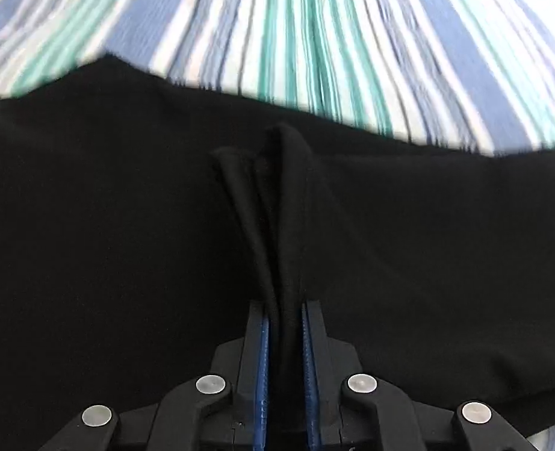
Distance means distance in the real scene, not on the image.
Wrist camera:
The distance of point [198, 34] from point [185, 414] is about 29.5 centimeters.
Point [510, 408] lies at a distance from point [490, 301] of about 5.7 centimeters.
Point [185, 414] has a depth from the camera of 6.9 centimeters.
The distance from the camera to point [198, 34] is 27.9 centimeters.
